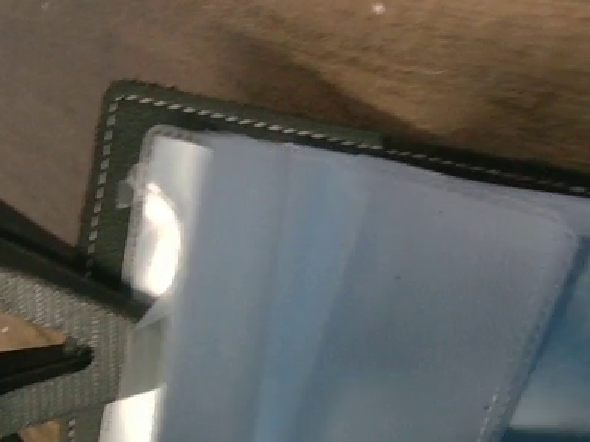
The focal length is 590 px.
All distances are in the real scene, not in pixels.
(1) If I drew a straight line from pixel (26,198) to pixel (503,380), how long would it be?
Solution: 7.1 inches
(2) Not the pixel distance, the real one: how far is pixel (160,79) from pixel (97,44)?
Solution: 1.4 inches
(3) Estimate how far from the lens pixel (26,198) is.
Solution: 8.4 inches
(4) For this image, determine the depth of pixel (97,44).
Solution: 7.4 inches
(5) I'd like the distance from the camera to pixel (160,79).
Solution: 6.6 inches
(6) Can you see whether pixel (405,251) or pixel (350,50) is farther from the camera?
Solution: pixel (350,50)
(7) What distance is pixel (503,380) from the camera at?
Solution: 3.8 inches
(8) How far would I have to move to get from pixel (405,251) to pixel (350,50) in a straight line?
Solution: 1.9 inches
